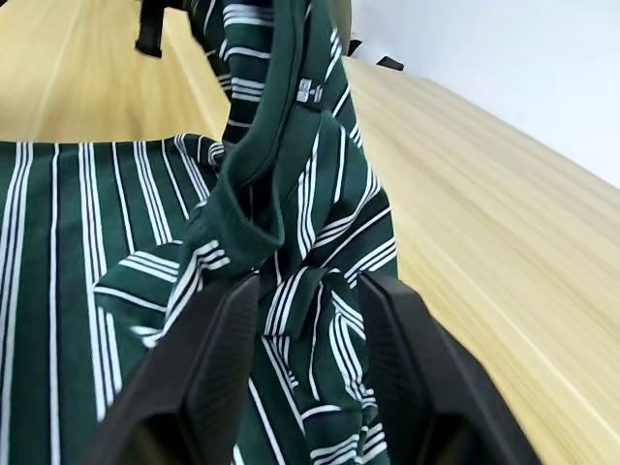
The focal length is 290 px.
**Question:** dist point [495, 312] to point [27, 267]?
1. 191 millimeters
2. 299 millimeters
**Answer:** 2

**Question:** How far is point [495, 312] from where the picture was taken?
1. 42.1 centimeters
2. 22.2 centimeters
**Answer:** 2

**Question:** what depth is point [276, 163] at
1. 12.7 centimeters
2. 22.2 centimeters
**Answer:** 1

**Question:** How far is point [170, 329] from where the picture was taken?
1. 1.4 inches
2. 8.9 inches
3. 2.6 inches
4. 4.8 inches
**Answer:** 3

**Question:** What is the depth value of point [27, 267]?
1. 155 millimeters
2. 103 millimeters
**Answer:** 1

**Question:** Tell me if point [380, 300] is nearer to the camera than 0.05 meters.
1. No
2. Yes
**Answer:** 1

